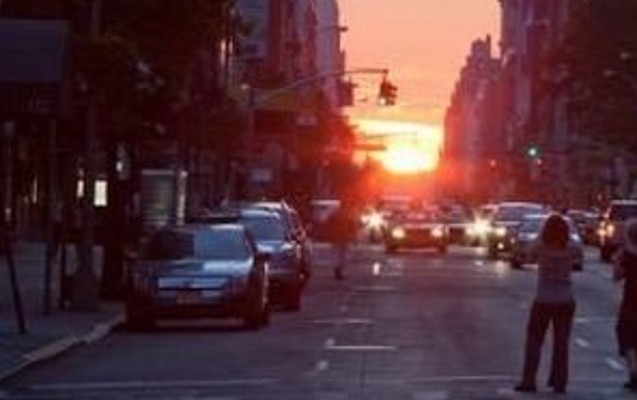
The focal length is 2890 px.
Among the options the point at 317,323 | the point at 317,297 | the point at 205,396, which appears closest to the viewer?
the point at 205,396

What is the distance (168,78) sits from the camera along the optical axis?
164 ft

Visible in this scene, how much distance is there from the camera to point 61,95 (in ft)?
130

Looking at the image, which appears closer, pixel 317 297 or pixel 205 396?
pixel 205 396

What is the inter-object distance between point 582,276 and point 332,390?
43649 millimetres

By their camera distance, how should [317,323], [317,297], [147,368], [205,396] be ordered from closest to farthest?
[205,396] → [147,368] → [317,323] → [317,297]

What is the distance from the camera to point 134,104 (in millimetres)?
48008

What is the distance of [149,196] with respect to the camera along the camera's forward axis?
76207 millimetres

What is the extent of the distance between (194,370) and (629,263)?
5.33 m

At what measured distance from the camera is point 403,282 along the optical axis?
62.2 meters

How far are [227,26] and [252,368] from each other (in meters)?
20.8

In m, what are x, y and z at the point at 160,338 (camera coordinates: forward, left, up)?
(39.15, 2.13, -1.87)

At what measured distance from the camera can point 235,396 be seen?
87.2 feet

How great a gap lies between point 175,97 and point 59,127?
2.26m

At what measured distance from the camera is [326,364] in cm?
3191

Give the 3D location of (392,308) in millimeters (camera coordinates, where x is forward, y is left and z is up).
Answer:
(48012, -1234, -1805)

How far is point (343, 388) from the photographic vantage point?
27.7 m

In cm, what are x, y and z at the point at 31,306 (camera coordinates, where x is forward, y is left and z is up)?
(4592, 454, -168)

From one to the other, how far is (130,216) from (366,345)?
16.8 meters

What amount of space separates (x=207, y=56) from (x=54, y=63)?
36580 mm

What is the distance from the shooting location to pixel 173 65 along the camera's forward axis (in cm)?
5044
